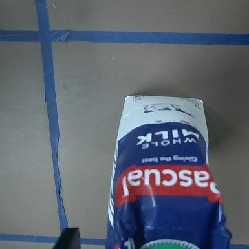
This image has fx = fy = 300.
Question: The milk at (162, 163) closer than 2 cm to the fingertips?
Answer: No.

